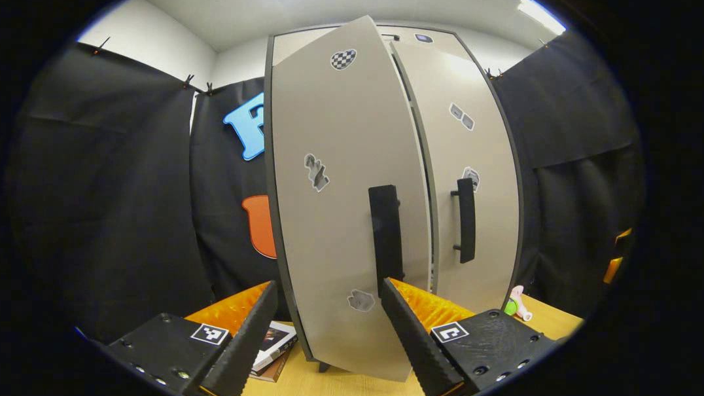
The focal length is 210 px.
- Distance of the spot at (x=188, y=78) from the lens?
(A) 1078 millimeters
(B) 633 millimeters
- B
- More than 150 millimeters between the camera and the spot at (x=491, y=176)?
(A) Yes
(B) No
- A
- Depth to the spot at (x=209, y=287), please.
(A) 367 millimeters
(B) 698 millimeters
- B
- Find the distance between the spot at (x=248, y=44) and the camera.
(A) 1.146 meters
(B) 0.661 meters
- A
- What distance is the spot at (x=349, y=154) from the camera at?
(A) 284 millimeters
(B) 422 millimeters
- A
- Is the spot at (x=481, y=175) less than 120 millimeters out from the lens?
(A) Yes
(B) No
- B
